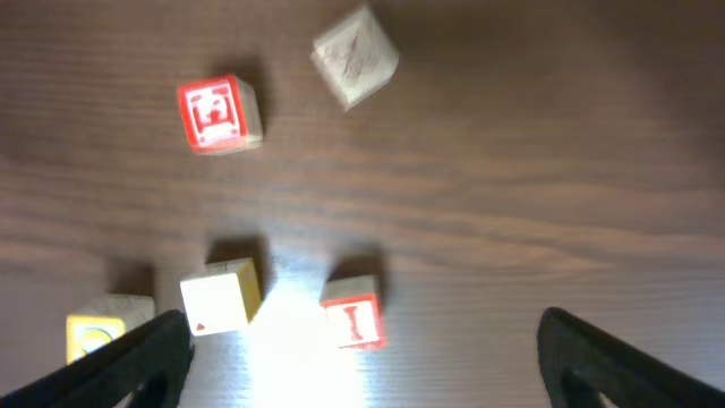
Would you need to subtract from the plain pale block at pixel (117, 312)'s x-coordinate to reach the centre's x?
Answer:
no
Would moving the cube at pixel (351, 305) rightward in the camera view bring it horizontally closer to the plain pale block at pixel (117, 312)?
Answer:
no
